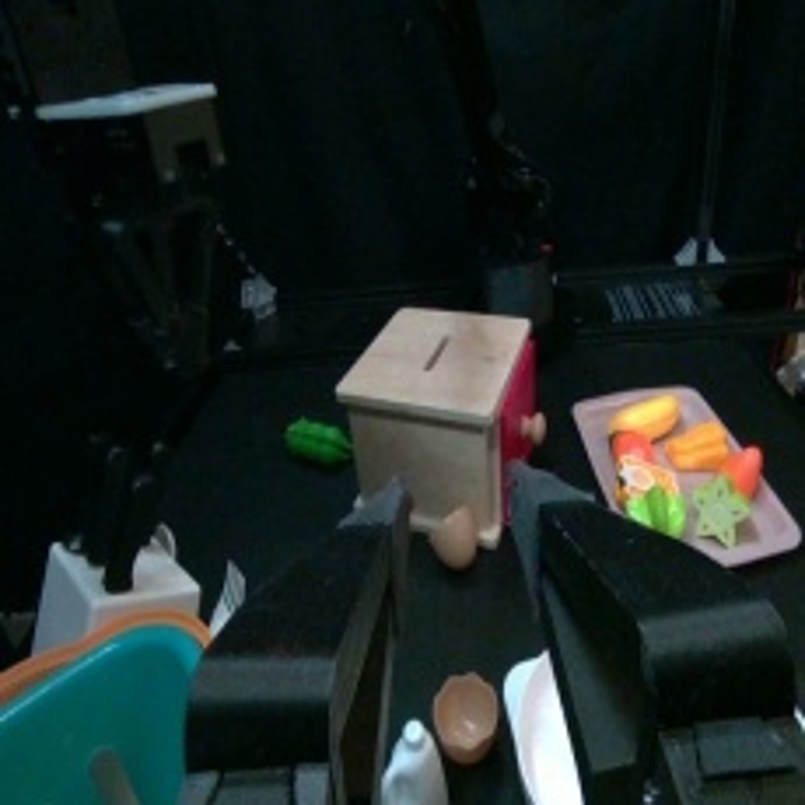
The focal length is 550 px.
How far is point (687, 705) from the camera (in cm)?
7.2
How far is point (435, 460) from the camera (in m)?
0.492
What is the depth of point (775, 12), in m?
0.747
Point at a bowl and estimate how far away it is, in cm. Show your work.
Pixel: (463, 708)
Opposite edges: (435, 719), (495, 719)
Span in the image = 495 − 435 = 60 px
Actual span ≈ 4.0 cm
Depth = focal length × actual span / span in the image = 550 × 4.0 / 60 = 36.7 cm
